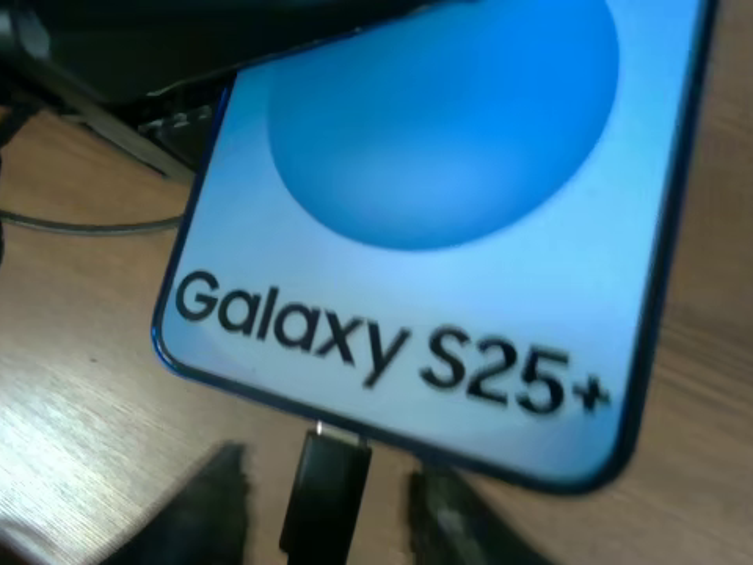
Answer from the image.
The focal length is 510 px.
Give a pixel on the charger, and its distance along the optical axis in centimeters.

[330, 481], 7.9cm

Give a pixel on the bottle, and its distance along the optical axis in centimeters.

I don't see the bottle anywhere in the frame.

